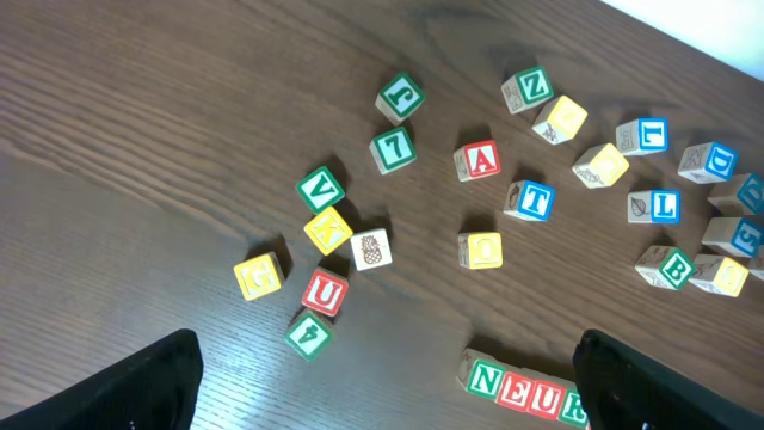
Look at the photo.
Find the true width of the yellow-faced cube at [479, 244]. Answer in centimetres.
Close to 3.7 cm.

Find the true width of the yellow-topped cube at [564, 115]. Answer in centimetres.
Close to 3.6 cm.

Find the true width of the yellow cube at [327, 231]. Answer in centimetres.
Close to 3.1 cm.

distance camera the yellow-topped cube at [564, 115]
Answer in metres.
About 0.350 m.

